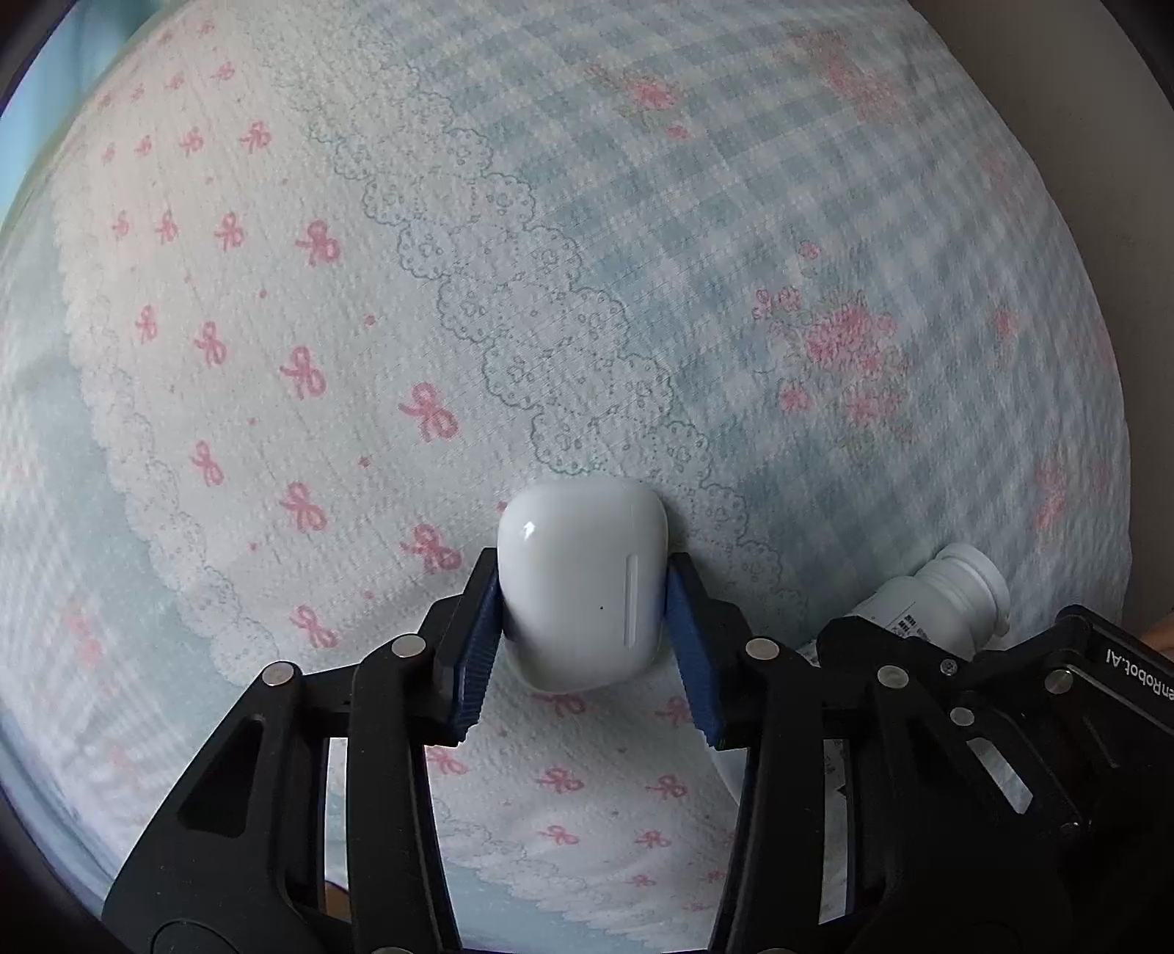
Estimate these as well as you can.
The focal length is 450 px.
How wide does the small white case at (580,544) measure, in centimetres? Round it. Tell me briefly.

The estimated width of the small white case at (580,544) is 4 cm.

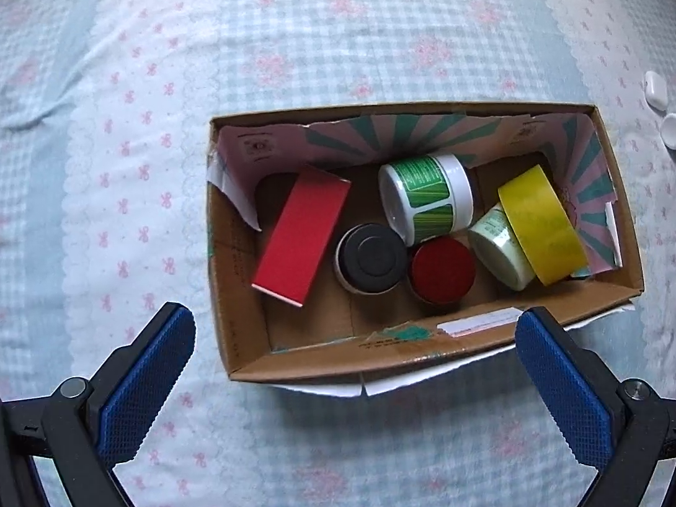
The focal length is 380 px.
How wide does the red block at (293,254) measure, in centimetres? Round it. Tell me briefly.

The estimated width of the red block at (293,254) is 4 cm.

